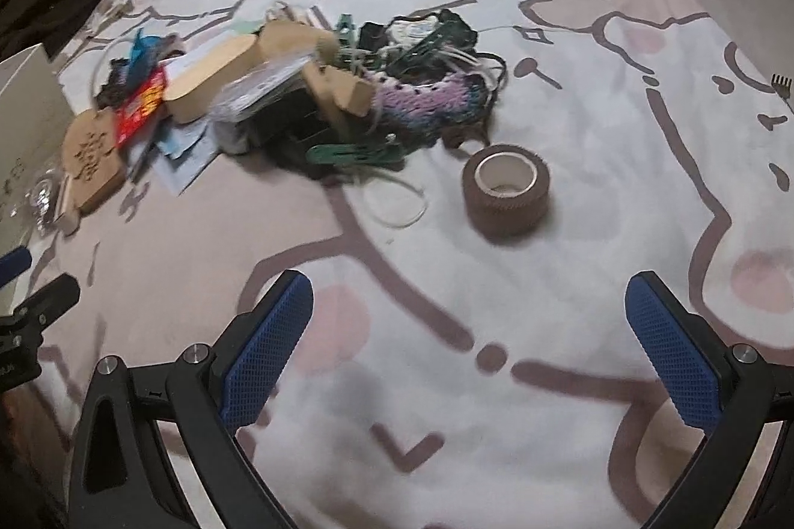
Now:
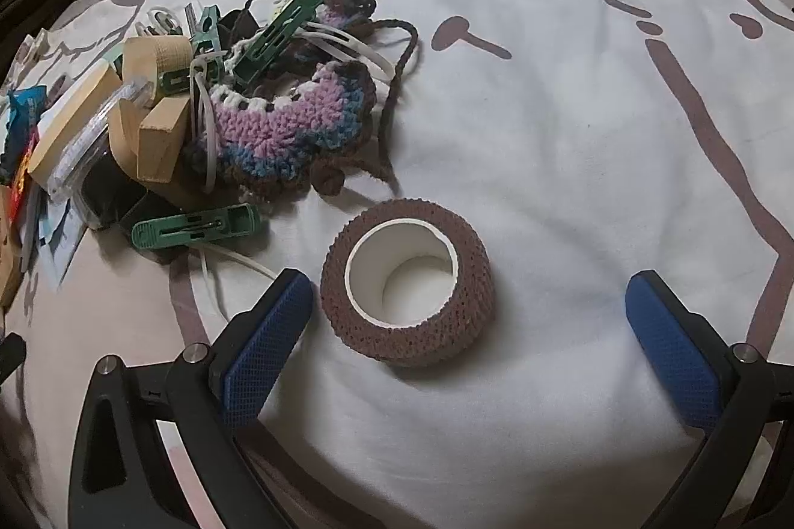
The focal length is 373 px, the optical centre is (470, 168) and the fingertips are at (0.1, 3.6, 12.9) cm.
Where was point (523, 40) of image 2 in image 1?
[570, 78]
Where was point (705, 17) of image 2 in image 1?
[693, 76]
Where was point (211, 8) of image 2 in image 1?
[346, 15]
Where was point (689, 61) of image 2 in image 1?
[673, 102]
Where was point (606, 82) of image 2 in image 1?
[618, 107]
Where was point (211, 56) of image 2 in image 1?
[361, 51]
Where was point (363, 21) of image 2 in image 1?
[472, 51]
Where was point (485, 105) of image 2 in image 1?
[546, 111]
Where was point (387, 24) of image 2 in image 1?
[486, 56]
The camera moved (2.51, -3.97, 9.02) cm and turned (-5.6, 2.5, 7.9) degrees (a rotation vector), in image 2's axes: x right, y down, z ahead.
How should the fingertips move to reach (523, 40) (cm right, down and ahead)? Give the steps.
In image 1: (570, 78)
Lens distortion: too large to triangulate
Depth by eye: about 15.6 cm
Right of the camera: about 2.3 cm
Down from the camera: about -5.6 cm
From the fingertips = (right, down, depth) - fingertips = (2.3, -5.6, 15.6) - (0.1, 3.6, 12.9) = (2.2, -9.2, 2.7) cm
Between the fingers? no
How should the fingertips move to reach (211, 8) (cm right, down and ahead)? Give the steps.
In image 1: (346, 15)
Lens distortion: too large to triangulate
Depth by eye: about 17.1 cm
Right of the camera: about -15.9 cm
Down from the camera: about -9.8 cm
From the fingertips = (right, down, depth) - fingertips = (-15.9, -9.8, 17.1) - (0.1, 3.6, 12.9) = (-16.0, -13.4, 4.2) cm
Between the fingers? no
